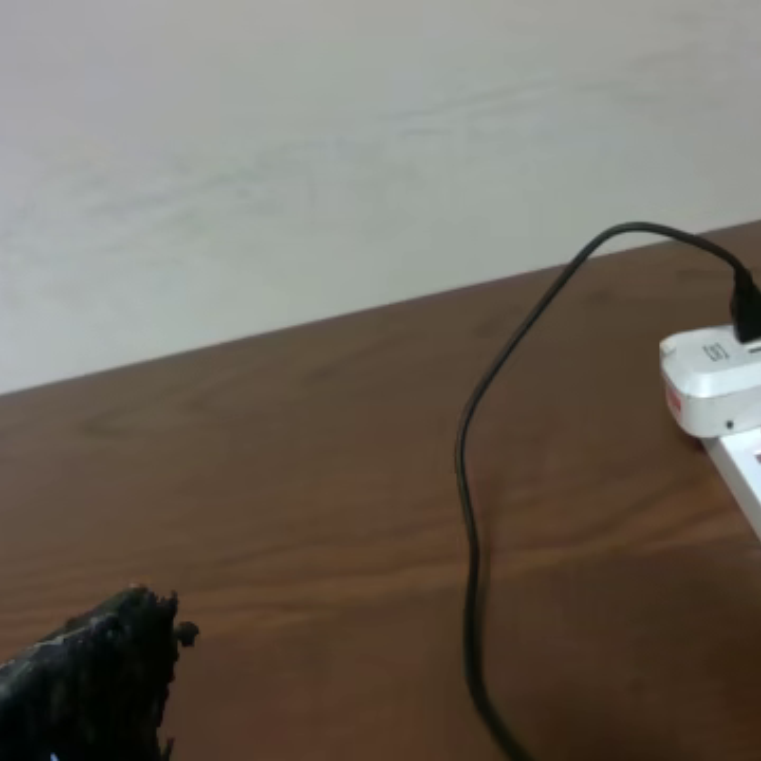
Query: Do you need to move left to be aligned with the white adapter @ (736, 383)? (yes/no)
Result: no
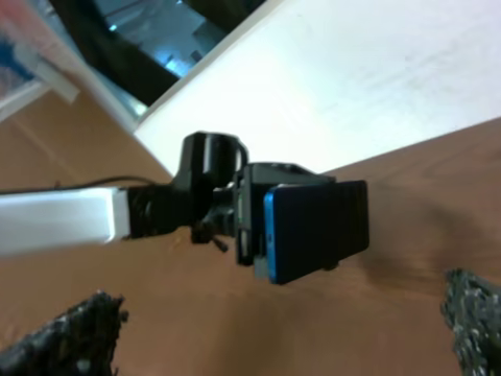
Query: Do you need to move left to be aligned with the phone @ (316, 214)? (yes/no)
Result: no
